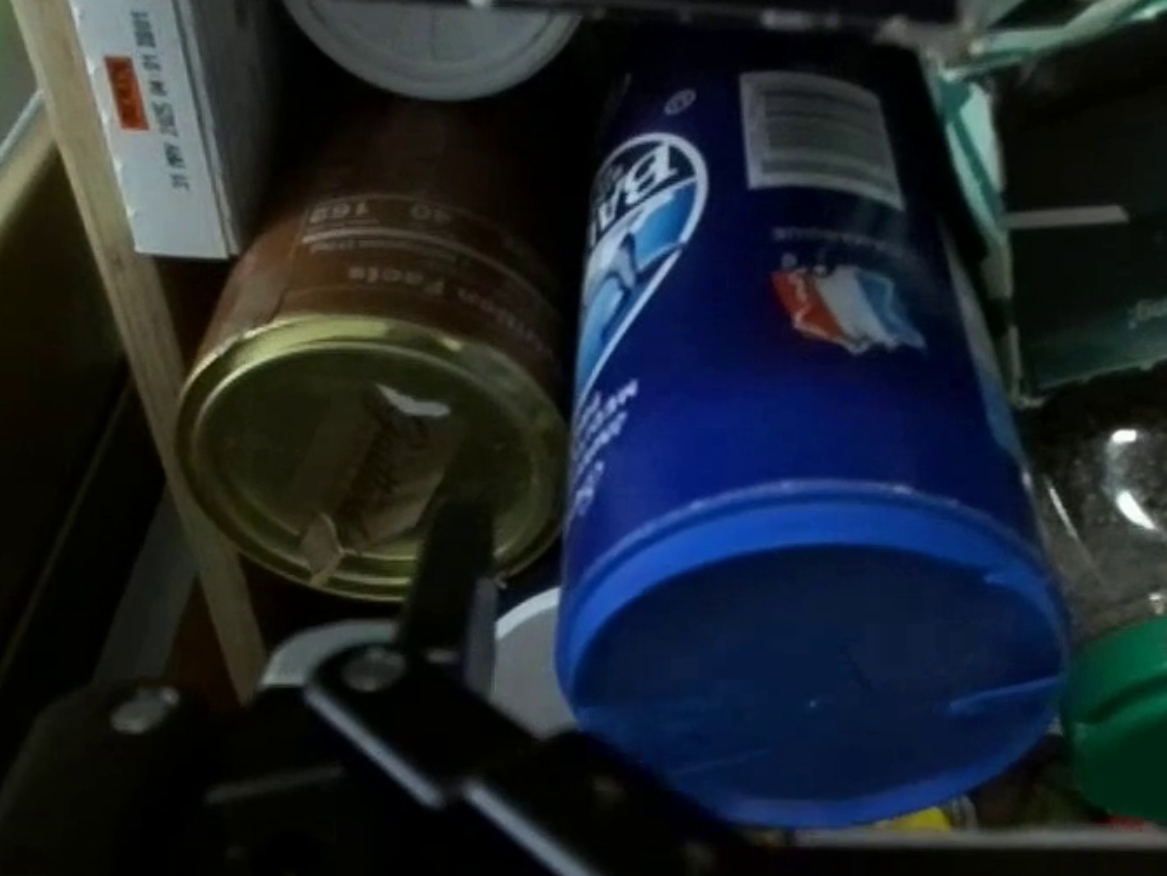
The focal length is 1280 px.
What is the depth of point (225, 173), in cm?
24.6
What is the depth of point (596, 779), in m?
0.09
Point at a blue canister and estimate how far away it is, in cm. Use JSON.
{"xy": [816, 626], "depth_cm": 16.8}
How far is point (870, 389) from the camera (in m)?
0.18
